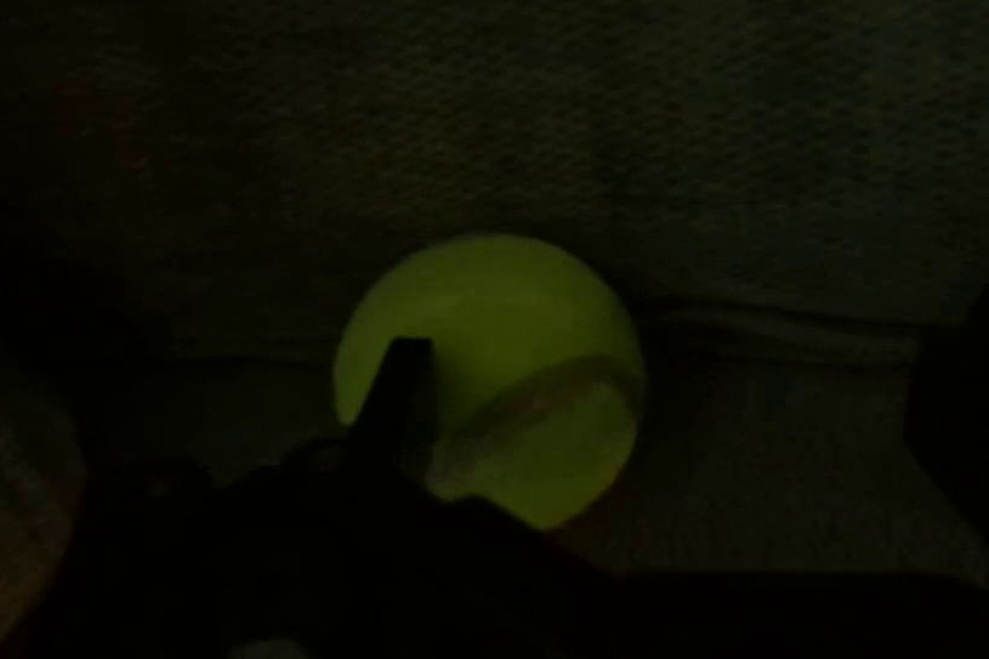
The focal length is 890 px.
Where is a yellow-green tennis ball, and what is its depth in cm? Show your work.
Location: (523, 317)
Opposite edges: (381, 279), (622, 466)
Span in the image = sqrt((622 - 381)^2 + (466 - 279)^2) = 305 px
Real span: about 5.7 cm
Depth = focal length * real span / span in the image = 890 * 5.7 / 305 = 16.6 cm
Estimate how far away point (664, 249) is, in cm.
17.3
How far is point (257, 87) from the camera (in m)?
0.17
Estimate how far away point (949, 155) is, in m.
0.15
